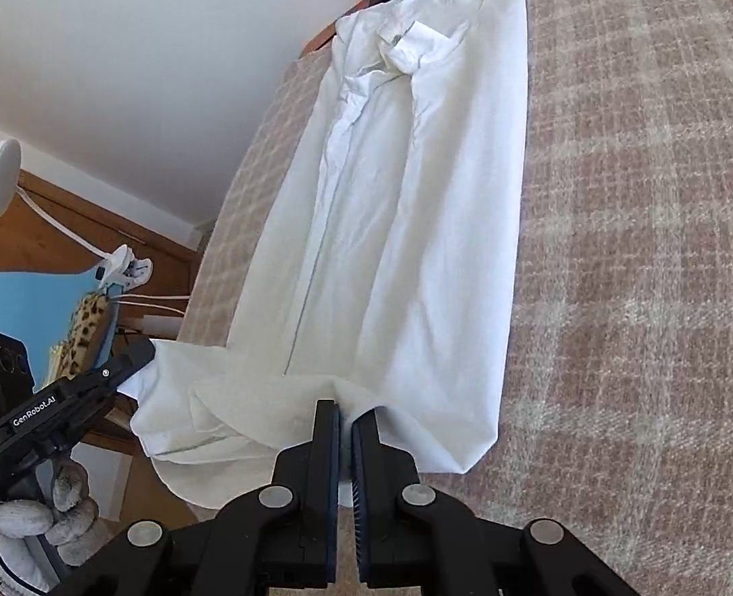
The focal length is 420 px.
<question>In this image, which is closer: the spot at [653, 216] or the spot at [130, 141]?</question>
<answer>The spot at [653, 216]</answer>
<question>Depth reading at the spot at [661, 369] in mm?</question>
<answer>About 106 millimetres</answer>
<question>Report the depth value at the spot at [415, 27]. (in mm)</question>
<answer>About 237 millimetres</answer>
<question>Measure the straight-line distance from the spot at [518, 507] to the spot at [653, 216]. (in mm)</question>
<answer>About 114 millimetres</answer>
